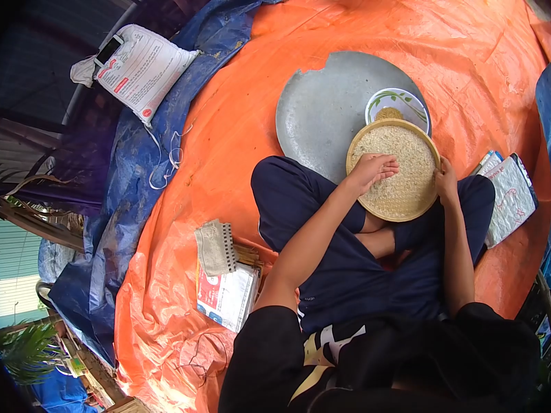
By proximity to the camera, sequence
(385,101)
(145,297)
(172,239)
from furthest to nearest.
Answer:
(145,297), (172,239), (385,101)

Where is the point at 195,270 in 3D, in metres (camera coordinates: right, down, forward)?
(-0.311, 0.248, 0.753)

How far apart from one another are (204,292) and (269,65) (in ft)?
2.914

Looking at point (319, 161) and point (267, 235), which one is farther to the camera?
point (319, 161)

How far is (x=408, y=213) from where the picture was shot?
18.63 inches

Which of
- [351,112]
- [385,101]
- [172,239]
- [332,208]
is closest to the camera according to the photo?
[332,208]

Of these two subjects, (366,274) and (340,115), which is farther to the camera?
(340,115)

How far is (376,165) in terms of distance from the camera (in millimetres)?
405

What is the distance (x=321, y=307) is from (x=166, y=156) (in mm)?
858

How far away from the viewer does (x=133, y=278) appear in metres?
0.820

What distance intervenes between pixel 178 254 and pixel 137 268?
27.9 cm

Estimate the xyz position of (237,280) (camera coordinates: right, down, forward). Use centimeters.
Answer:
(-12.3, 23.7, 64.0)

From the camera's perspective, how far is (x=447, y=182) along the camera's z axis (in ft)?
1.196

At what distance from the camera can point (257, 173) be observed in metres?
0.490

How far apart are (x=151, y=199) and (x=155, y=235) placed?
0.170 metres

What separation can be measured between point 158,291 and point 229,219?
1.831 feet

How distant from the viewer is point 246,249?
2.306 ft

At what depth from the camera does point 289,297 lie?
33.0 cm

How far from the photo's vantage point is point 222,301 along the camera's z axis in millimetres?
668

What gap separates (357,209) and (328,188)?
0.288 ft

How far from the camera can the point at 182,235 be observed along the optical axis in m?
0.776

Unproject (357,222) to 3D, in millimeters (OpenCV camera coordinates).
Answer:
(202, 40, 495)

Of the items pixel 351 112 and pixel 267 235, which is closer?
pixel 267 235
